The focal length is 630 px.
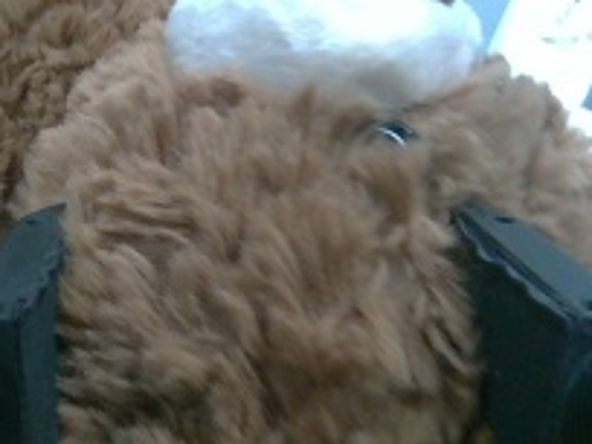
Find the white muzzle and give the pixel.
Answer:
(320, 7)

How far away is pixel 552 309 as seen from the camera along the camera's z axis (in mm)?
77

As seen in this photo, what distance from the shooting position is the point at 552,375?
0.251 ft

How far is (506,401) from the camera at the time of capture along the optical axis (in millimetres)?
82

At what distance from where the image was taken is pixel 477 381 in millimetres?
83

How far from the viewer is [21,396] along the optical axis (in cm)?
6.7
